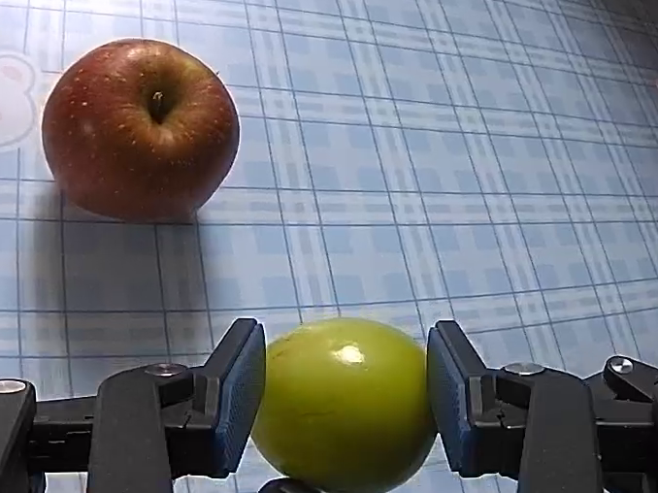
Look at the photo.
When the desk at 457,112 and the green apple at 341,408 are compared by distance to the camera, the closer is the green apple.
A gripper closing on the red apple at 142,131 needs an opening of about 6 cm.
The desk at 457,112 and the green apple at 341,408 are 24 cm apart.
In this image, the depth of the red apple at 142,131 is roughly 22 cm.
